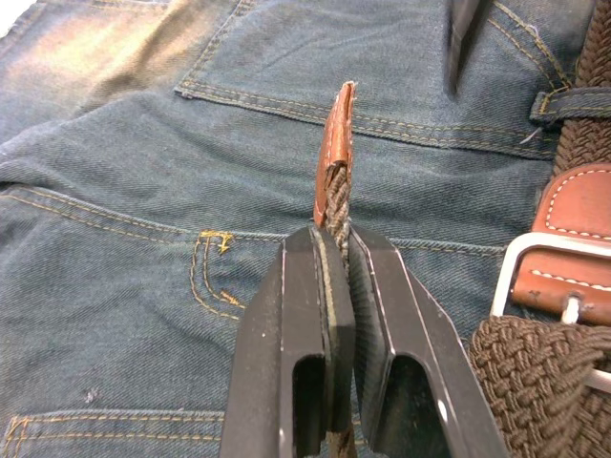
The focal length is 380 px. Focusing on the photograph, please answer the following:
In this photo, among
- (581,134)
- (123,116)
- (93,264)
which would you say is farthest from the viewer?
(123,116)

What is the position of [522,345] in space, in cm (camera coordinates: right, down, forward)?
(5.6, 3.0, 9.6)

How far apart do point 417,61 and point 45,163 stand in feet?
0.707

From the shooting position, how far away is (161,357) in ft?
0.483

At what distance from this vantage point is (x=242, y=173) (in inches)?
7.24

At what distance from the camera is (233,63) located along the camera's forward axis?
0.233m

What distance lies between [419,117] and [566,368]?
12.1 cm

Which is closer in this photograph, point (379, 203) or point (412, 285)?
point (412, 285)

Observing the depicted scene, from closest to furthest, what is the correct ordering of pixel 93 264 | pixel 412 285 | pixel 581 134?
pixel 412 285
pixel 581 134
pixel 93 264

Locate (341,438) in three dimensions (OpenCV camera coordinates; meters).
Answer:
(0.007, 0.041, 0.073)

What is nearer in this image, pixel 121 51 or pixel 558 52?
pixel 558 52

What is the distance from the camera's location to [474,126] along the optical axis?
0.163 meters

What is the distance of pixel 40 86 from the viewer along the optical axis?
0.277 meters

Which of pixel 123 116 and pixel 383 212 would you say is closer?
pixel 383 212

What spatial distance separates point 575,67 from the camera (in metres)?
0.165

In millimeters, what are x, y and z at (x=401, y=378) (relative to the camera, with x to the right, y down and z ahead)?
(15, 24, 60)

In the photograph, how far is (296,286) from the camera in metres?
0.068

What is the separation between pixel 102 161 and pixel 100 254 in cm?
6.0

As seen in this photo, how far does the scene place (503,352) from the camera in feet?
0.324

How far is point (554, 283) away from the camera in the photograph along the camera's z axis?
111mm

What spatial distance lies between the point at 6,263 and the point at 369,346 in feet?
0.675

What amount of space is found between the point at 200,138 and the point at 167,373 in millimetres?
121

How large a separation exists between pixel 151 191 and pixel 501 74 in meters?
0.180
